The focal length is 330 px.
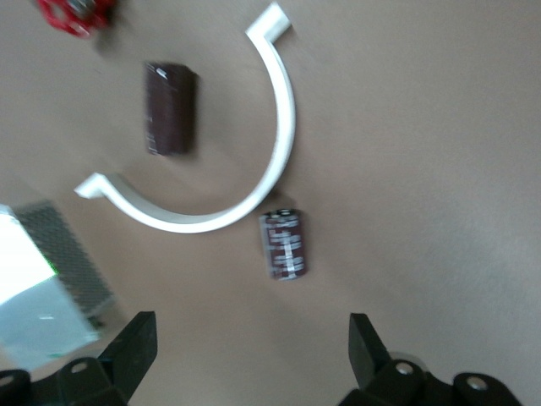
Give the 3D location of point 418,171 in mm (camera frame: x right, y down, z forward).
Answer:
(100, -24, 226)

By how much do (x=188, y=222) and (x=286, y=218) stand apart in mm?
75

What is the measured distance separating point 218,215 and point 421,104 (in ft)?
0.530

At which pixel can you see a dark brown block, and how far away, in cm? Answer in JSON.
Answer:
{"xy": [169, 108], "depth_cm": 22.2}

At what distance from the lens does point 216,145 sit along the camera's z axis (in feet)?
0.810

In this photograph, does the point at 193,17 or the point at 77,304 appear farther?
the point at 77,304

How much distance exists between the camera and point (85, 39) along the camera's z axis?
0.244m

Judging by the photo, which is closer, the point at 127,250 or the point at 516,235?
the point at 516,235

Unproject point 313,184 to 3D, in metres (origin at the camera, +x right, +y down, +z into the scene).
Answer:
(0.029, -0.016, 0.241)

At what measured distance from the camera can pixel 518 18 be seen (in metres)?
0.195

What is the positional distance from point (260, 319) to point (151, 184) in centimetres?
14.4

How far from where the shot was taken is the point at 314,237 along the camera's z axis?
0.825 feet

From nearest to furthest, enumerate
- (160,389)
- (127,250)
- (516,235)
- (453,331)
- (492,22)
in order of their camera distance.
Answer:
(492,22)
(516,235)
(453,331)
(127,250)
(160,389)

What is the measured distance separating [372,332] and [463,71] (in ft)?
0.580

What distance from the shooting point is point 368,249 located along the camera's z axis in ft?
0.808

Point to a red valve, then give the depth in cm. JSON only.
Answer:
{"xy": [72, 13], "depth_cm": 20.8}

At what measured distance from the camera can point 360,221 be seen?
242 millimetres

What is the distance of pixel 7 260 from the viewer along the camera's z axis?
0.854ft

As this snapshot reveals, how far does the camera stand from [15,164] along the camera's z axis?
0.281m
